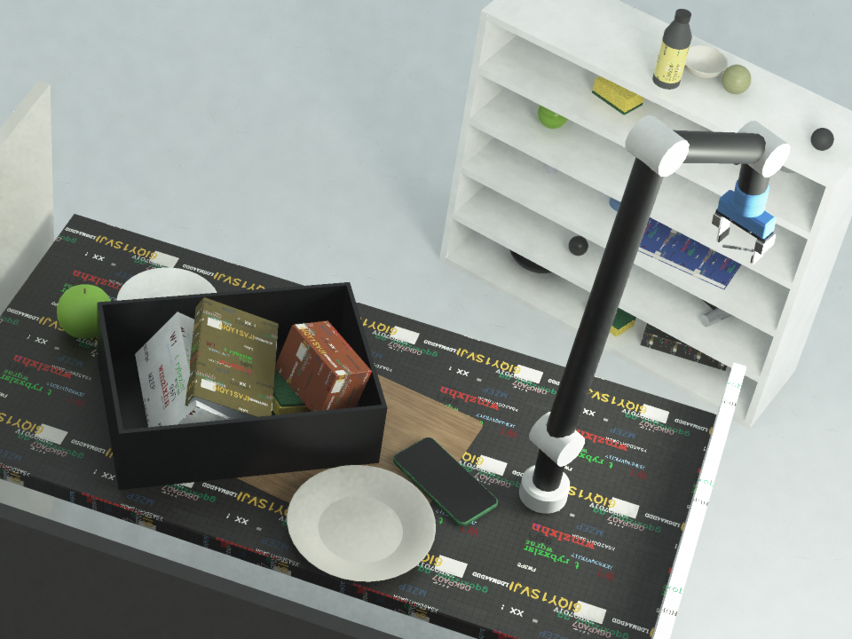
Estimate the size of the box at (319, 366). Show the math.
Physical size ≈ 14.5 cm
Opposite edges: (289, 331), (355, 407)
Size in the image = √((355 − 289)² + (407 − 331)²) = 101 px
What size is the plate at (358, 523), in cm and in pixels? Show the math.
Physical size ≈ 20.9 cm
Opposite edges: (287, 523), (435, 523)
Size in the image = 435 − 287 = 148 px
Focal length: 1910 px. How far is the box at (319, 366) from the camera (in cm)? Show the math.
Distance = focal length × physical size / size in the image = 1910 × 14.5 / 101 = 274.2 cm
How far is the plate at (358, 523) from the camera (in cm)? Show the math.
Distance = focal length × physical size / size in the image = 1910 × 20.9 / 148 = 269.7 cm
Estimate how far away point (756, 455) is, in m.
3.918
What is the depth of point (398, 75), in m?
4.685
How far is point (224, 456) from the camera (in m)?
2.705
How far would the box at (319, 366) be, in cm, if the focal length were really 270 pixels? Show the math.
Distance = focal length × physical size / size in the image = 270 × 14.5 / 101 = 38.8 cm
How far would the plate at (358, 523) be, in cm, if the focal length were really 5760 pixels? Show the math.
Distance = focal length × physical size / size in the image = 5760 × 20.9 / 148 = 813.4 cm
